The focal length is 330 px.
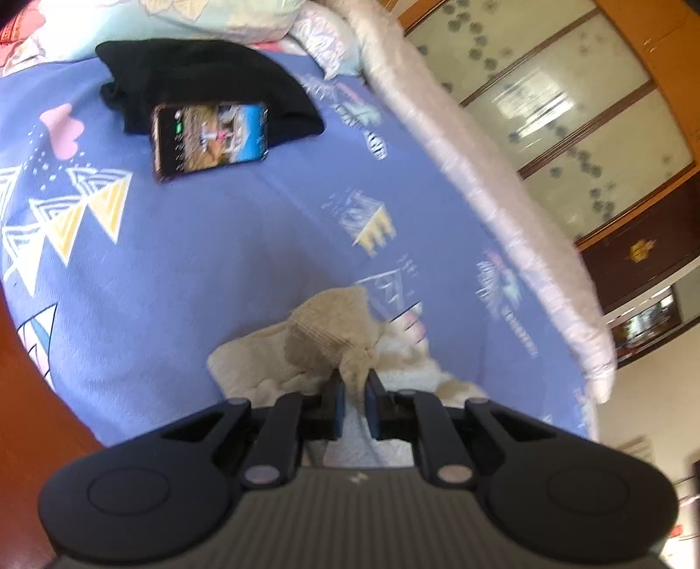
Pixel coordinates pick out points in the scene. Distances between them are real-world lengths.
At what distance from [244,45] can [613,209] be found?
2.622 meters

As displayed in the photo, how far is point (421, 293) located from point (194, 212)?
34.3 cm

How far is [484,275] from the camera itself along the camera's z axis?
74.6cm

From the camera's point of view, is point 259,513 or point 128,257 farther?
point 128,257

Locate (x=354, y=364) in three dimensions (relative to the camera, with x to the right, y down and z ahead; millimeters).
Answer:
(-2, 28, 142)

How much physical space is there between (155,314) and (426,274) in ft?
1.388

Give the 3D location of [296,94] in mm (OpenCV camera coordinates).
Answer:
(-95, -311, 420)

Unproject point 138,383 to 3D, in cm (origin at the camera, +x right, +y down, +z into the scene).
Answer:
(-15.7, 5.9, 18.9)

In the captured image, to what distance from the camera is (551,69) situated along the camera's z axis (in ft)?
5.102

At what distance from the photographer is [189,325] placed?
0.776 feet

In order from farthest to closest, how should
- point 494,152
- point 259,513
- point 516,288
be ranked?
point 494,152 → point 516,288 → point 259,513

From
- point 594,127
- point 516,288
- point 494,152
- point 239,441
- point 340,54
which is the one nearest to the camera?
point 239,441

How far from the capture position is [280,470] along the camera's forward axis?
0.199 feet

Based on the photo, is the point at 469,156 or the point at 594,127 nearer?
the point at 469,156

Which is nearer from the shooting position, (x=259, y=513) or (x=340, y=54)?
(x=259, y=513)

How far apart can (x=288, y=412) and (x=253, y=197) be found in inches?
12.72

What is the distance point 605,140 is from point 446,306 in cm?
227.9

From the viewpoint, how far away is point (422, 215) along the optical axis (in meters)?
0.648

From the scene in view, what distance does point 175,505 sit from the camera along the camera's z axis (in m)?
0.045

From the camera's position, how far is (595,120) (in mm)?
1612

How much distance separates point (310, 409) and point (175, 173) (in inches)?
11.82

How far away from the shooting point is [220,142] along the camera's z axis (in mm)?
319

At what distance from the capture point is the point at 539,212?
1.440m
